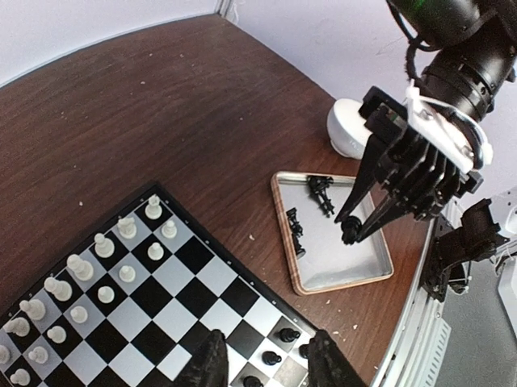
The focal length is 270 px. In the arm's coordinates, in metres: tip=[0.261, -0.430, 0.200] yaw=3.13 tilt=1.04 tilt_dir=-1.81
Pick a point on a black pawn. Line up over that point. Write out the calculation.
Black pawn: pixel (289, 334)
Where the gripper would land: (200, 348)
Error right in the picture ≈ 0.088 m
Error up in the picture ≈ 0.018 m
Picture right, in the arm's axes = (cos(yaw), sin(yaw)) = (cos(3.13), sin(3.13)) = (-1.000, 0.012)
Picture up, in the arm's axes = (-sin(yaw), cos(yaw)) = (-0.012, -1.000)
Move = error right × picture right + error up × picture up = 0.088 × (-1.000, 0.012) + 0.018 × (-0.012, -1.000) = (-0.088, -0.017) m
New position = tip + move = (0.261, -0.430) + (-0.088, -0.017) = (0.173, -0.447) m
Distance to move = √((-0.088)² + (-0.017)²) = 0.090 m
Lined up to begin with (within 0.02 m)? 0.090 ≥ 0.02, so no
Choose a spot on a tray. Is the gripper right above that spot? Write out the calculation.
Tray: pixel (331, 265)
Where the gripper would land: (200, 348)
Error right in the picture ≈ 0.162 m
Error up in the picture ≈ 0.111 m
Picture right, in the arm's axes = (cos(yaw), sin(yaw)) = (cos(3.13), sin(3.13)) = (-1.000, 0.012)
Picture up, in the arm's axes = (-sin(yaw), cos(yaw)) = (-0.012, -1.000)
Move = error right × picture right + error up × picture up = 0.162 × (-1.000, 0.012) + 0.111 × (-0.012, -1.000) = (-0.163, -0.109) m
New position = tip + move = (0.261, -0.430) + (-0.163, -0.109) = (0.098, -0.539) m
Distance to move = √((-0.163)² + (-0.109)²) = 0.196 m
Lined up (within 0.02 m)? 0.196 ≥ 0.02, so no
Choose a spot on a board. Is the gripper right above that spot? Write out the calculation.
Board: pixel (137, 340)
Where the gripper would land: (200, 348)
Error right in the picture ≈ -0.061 m
Error up in the picture ≈ -0.002 m
Picture right, in the arm's axes = (cos(yaw), sin(yaw)) = (cos(3.13), sin(3.13)) = (-1.000, 0.012)
Picture up, in the arm's axes = (-sin(yaw), cos(yaw)) = (-0.012, -1.000)
Move = error right × picture right + error up × picture up = -0.061 × (-1.000, 0.012) + (-0.002) × (-0.012, -1.000) = (0.061, 0.001) m
New position = tip + move = (0.261, -0.430) + (0.061, 0.001) = (0.322, -0.429) m
Distance to move = √(0.061² + 0.001²) = 0.061 m
Lined up (within 0.02 m)? 0.061 ≥ 0.02, so no
